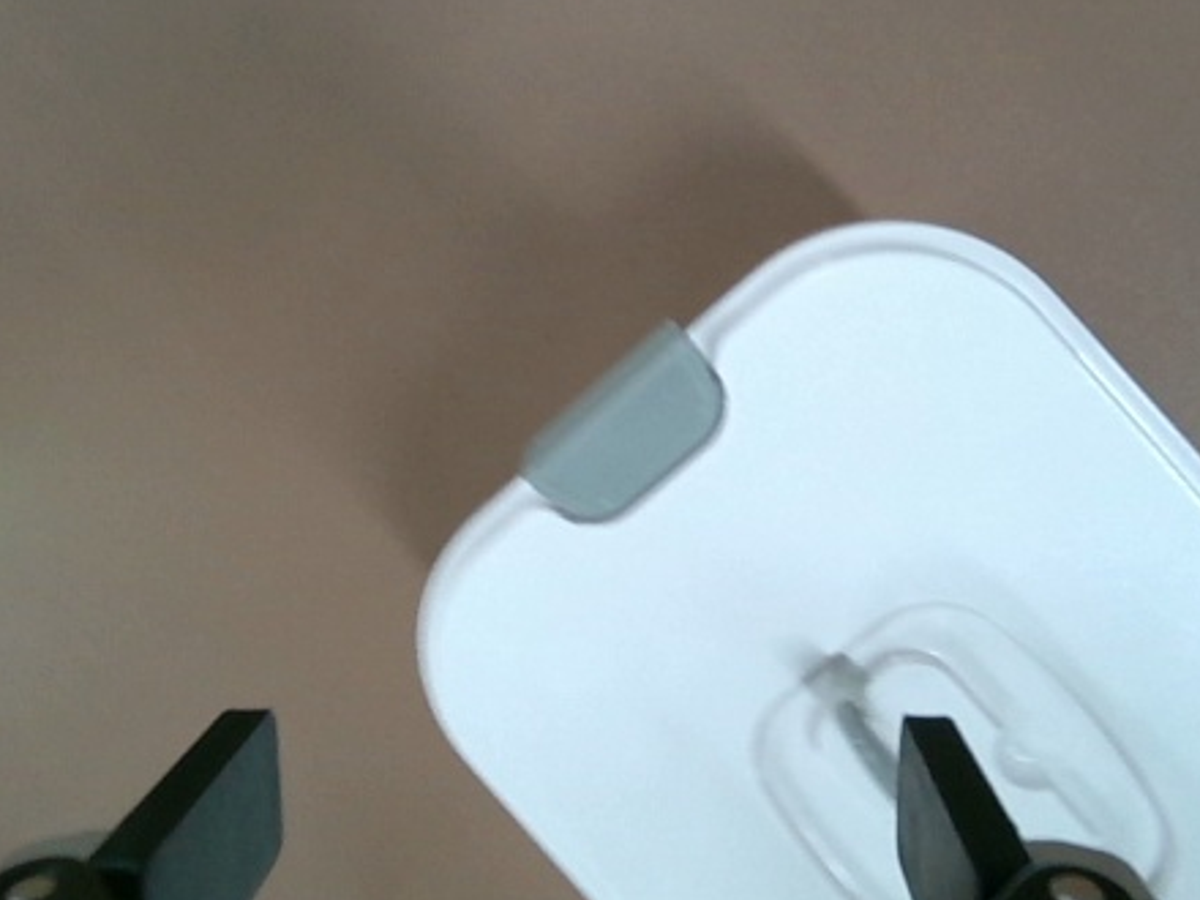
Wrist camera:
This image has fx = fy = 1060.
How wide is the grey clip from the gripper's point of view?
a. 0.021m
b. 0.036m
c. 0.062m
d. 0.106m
b
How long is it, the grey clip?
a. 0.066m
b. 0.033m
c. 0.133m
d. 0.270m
a
